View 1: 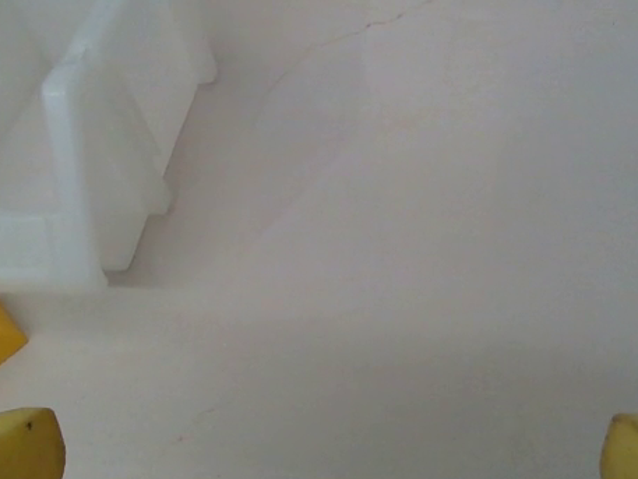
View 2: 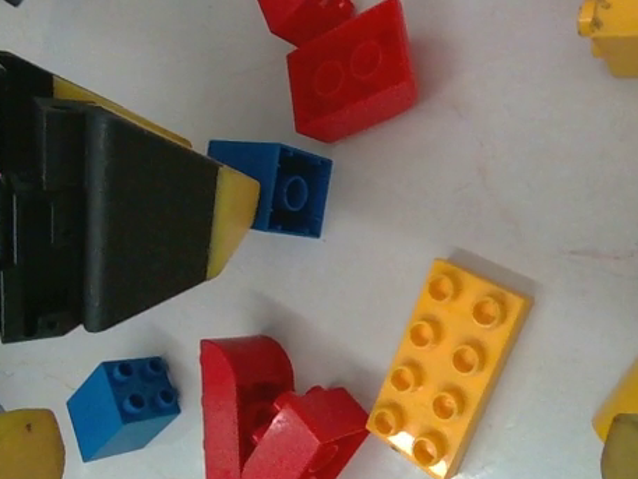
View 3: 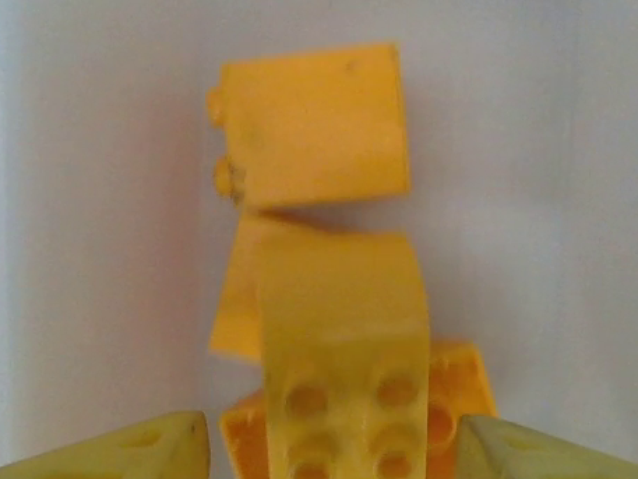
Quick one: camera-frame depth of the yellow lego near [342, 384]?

The yellow lego near [342, 384] is at a depth of 4.0 inches.

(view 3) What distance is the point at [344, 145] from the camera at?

Relative to the camera, the point at [344, 145] sits at a depth of 4.5 inches.

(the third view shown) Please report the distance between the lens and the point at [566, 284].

The camera is separated from the point at [566, 284] by 5.6 inches.

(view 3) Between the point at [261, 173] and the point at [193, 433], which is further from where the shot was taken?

Between the point at [193, 433] and the point at [261, 173], the greater distance from the camera belongs to the point at [261, 173].

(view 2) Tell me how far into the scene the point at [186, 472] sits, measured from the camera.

The point at [186, 472] has a depth from the camera of 10.1 inches.

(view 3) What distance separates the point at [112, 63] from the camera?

The point at [112, 63] sits 5.9 inches from the camera.

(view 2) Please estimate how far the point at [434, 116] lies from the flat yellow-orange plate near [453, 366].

The point at [434, 116] and the flat yellow-orange plate near [453, 366] are 3.4 inches apart.

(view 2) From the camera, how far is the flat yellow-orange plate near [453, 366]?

The flat yellow-orange plate near [453, 366] is at a depth of 6.5 inches.

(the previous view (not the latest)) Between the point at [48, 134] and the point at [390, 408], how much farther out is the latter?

Relative to the camera, the point at [390, 408] is deeper than the point at [48, 134] by 1.9 inches.

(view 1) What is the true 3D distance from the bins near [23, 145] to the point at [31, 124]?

The estimated distance from the point at [31, 124] to the bins near [23, 145] is 0.6 inches.

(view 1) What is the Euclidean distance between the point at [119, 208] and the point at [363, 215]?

The distance of the point at [119, 208] from the point at [363, 215] is about 3.6 inches.

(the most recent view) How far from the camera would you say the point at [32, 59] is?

From where the picture was taken, the point at [32, 59] is about 6.1 inches away.

